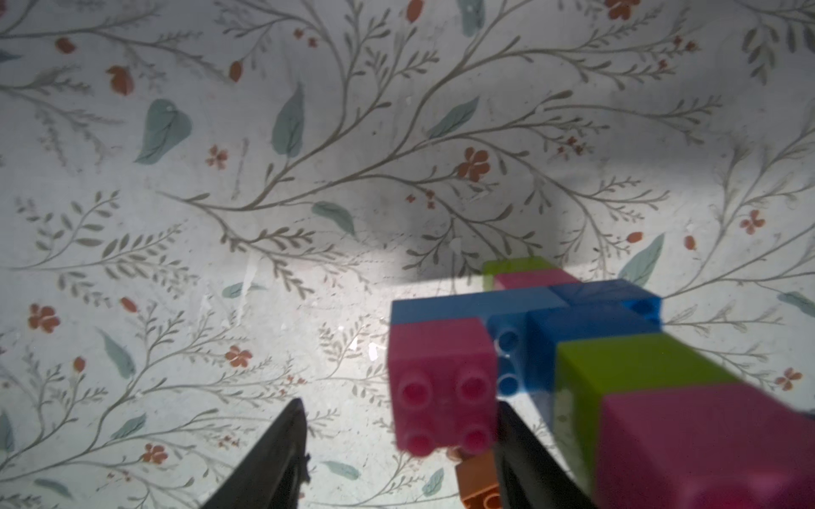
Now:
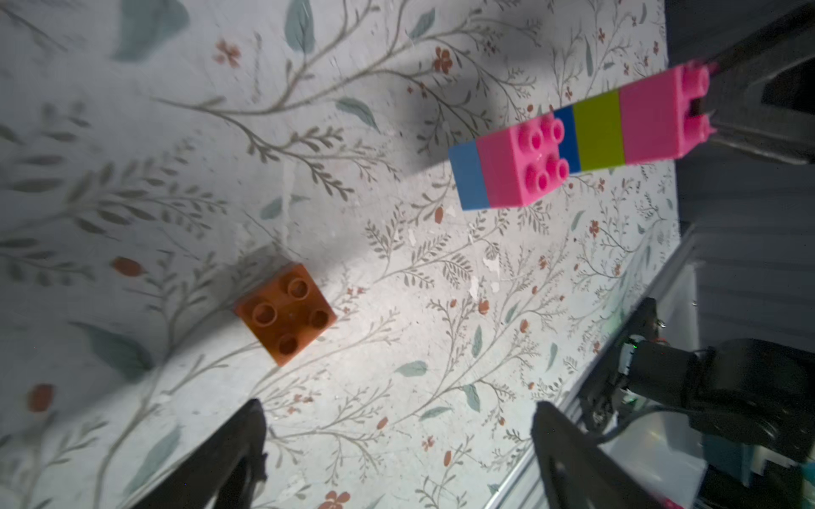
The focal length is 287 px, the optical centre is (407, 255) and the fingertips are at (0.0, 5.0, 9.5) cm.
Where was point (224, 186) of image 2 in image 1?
[198, 264]
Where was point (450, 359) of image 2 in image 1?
[391, 482]
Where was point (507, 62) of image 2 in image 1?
[604, 169]
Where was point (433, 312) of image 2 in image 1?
[380, 431]
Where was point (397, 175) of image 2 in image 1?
[368, 287]
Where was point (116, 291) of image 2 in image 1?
[121, 318]
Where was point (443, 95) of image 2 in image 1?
[462, 207]
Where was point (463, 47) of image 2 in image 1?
[516, 147]
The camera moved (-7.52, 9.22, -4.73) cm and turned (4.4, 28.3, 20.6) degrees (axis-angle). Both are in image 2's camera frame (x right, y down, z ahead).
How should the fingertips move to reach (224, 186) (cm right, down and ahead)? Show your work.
In image 1: (198, 264)
Lens distortion: small
With the camera's turn undone = (198, 264) rotated by (-4.4, -28.3, -20.6) degrees = (-151, 481)
Disparity in x = -151 - 224 = -375 px
Pixels from centre = -151 - 407 = -558 px
Depth = (focal length * move right - pixels from centre * move ahead) / disparity = (287 * (-7.52) - (-558) * (-4.73)) / (-375) = (-2158.24 - 2639.34) / (-375) = -4797.58 / (-375) = 12.8 cm
Right of the camera: about -8.2 cm
Down from the camera: about -2.9 cm
Offset = (right, down, depth) - fingertips = (-8.2, -2.9, 12.8) - (0.0, 5.0, 9.5) = (-8.2, -7.9, 3.3) cm
Is that point where the fingertips would close? no
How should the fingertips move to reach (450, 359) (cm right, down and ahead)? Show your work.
In image 1: (391, 482)
Lens distortion: small
With the camera's turn undone = (391, 482) rotated by (-4.4, -28.3, -20.6) degrees = (336, 559)
Disparity in y = 559 - 359 = 200 px
Pixels from centre = 559 - 255 = 304 px
Depth = (focal length * move down - pixels from centre * move ahead) / disparity = (287 * 9.22 - 304 * (-4.73)) / 200 = (2646.14 - (-1437.92)) / 200 = 4084.06 / 200 = 20.4 cm
Right of the camera: about 3.1 cm
Down from the camera: about 6.9 cm
Offset = (right, down, depth) - fingertips = (3.1, 6.9, 20.4) - (0.0, 5.0, 9.5) = (3.1, 1.9, 10.9) cm
Is that point where the fingertips would close? no
